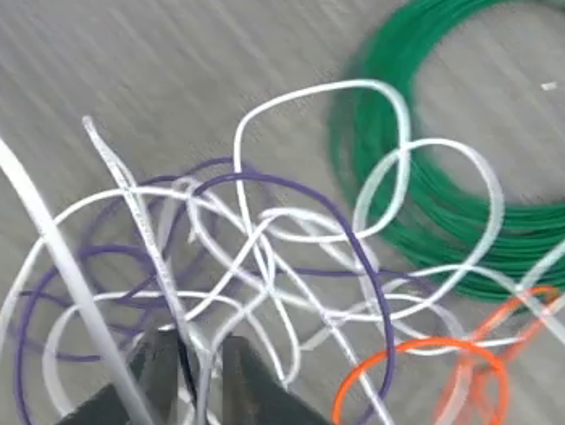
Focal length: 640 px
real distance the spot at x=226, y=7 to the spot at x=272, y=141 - 5.5 cm
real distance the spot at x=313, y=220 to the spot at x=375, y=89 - 5.5 cm
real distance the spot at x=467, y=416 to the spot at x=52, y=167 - 19.2 cm
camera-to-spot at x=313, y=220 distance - 25.4 cm
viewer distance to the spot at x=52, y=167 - 23.8 cm
